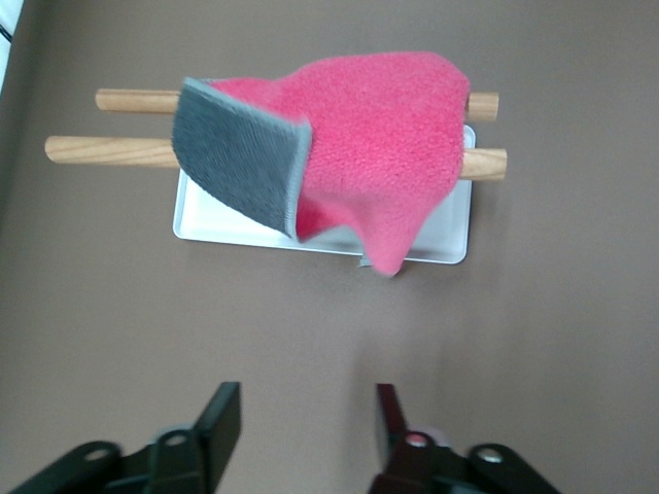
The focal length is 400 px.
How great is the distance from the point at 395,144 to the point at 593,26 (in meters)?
0.229

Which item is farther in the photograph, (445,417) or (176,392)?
(176,392)

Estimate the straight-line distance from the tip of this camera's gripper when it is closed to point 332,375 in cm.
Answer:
14.4

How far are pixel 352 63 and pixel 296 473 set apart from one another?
287 millimetres

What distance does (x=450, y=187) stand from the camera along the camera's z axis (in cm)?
17.9

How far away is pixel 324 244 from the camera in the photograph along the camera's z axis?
31.0 cm

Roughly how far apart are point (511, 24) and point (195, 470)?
34.9 cm

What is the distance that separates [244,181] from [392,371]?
0.183 meters

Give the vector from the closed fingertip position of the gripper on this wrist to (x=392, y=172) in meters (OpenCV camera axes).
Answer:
(0.037, -0.097, 0.013)

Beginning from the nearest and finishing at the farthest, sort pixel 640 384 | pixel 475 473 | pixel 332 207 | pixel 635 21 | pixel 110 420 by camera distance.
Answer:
pixel 475 473 → pixel 332 207 → pixel 640 384 → pixel 635 21 → pixel 110 420

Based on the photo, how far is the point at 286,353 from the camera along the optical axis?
1.025ft

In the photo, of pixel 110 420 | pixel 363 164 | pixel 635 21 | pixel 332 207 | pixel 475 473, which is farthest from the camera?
pixel 110 420

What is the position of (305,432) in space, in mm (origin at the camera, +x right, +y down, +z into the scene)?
(-21, 139, 304)

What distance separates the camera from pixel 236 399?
0.153 meters

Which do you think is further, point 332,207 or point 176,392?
point 176,392

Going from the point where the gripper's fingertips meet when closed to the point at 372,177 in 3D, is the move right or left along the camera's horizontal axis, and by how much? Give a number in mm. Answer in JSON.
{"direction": "right", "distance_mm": 28}

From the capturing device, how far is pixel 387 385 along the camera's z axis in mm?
152

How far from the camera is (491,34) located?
30.3 cm

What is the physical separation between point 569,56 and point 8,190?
1.654 feet

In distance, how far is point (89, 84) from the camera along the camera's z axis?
1.233ft

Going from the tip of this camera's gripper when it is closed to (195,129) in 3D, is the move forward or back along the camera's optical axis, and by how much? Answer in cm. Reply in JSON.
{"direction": "forward", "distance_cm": 2.5}

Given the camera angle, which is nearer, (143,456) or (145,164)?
(143,456)

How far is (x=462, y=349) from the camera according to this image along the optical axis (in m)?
0.287

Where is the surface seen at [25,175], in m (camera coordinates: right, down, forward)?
(-0.296, -0.073, 0.381)

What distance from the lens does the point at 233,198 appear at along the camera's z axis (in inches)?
7.76

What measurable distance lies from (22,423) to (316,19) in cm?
44.0

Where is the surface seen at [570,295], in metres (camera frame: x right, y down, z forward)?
(0.166, 0.031, 0.276)
